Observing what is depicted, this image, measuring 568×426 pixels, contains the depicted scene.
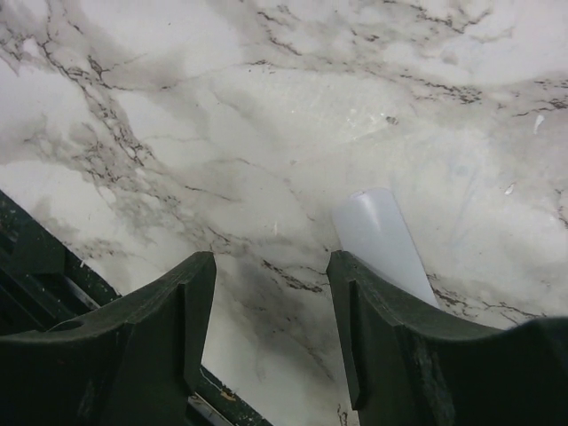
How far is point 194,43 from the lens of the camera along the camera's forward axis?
0.170m

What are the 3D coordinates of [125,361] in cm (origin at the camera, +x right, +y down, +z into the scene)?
(-3.2, 2.9, 6.8)

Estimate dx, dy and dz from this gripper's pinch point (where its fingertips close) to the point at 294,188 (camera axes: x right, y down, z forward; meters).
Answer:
(0.010, -0.031, 0.009)

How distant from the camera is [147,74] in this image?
0.180m

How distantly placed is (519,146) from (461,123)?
0.072ft

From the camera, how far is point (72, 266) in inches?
8.85

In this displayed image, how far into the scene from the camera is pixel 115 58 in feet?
0.610

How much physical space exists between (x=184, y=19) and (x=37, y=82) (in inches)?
4.14

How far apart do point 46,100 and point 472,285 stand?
0.804 feet

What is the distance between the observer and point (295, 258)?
159mm

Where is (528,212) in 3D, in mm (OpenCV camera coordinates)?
(90, -1, 129)

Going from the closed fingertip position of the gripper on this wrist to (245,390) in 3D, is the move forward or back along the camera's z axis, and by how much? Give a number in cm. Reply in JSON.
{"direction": "forward", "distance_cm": 2.2}

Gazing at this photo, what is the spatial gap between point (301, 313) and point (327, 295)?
15mm

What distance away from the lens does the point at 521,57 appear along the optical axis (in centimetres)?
12.7

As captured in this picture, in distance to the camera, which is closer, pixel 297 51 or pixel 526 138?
pixel 526 138

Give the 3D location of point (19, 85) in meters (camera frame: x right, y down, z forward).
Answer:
(-0.163, -0.079, 0.210)

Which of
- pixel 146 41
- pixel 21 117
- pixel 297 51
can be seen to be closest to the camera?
pixel 297 51

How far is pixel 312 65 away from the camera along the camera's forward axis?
15.2 centimetres

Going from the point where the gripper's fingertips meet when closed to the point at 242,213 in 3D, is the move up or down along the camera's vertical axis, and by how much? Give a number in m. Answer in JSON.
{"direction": "up", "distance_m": 0.020}

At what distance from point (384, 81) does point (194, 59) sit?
0.303 ft

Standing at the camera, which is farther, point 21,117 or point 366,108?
point 21,117

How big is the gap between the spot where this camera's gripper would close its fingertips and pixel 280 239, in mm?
15

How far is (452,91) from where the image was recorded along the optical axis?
0.442 ft

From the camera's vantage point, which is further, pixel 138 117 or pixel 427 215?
pixel 138 117

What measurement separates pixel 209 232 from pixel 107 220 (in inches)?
2.56

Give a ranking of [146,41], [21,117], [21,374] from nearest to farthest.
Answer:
[21,374] → [146,41] → [21,117]

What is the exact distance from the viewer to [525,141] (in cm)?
12.8
